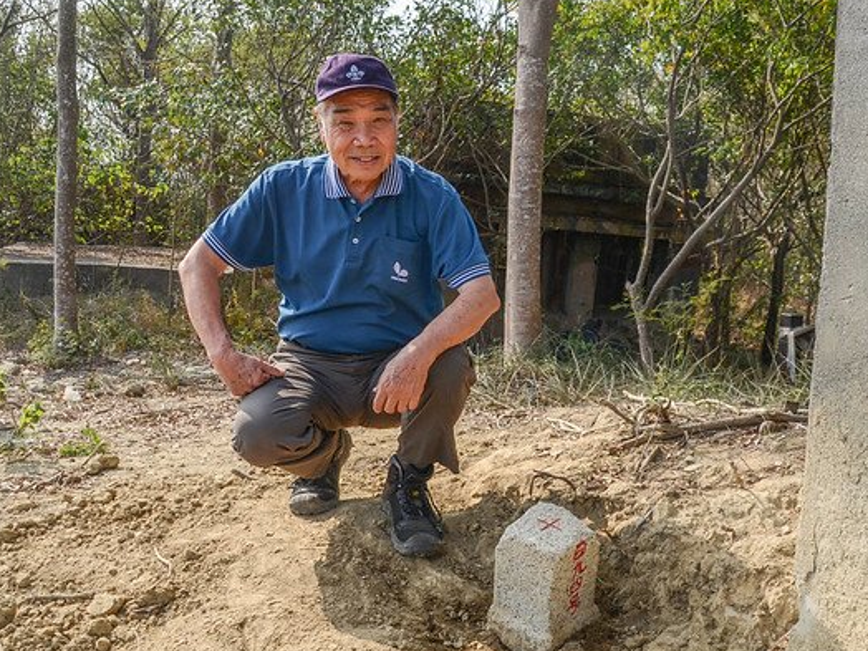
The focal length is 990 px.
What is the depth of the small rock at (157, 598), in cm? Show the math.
Edge pixels: (134, 600), (175, 596)
True size ≈ 11.6 cm
Size in pixels = sqrt((175 - 134)^2 + (600 - 596)^2) = 41 px
Distance = focal length * true size / size in pixels = 990 * 11.6 / 41 = 280.1 cm
